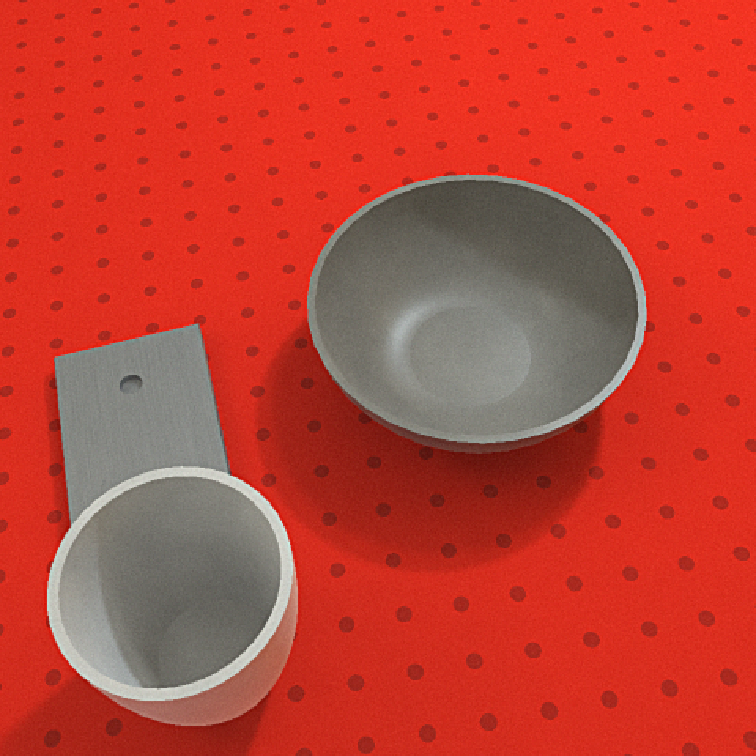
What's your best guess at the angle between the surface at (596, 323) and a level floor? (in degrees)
52
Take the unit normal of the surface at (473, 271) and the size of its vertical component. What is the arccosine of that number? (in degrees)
36
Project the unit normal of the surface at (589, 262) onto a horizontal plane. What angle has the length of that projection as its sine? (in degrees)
65
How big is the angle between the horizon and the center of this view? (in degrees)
57
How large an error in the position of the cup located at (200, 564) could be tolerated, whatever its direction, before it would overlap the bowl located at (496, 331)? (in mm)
59
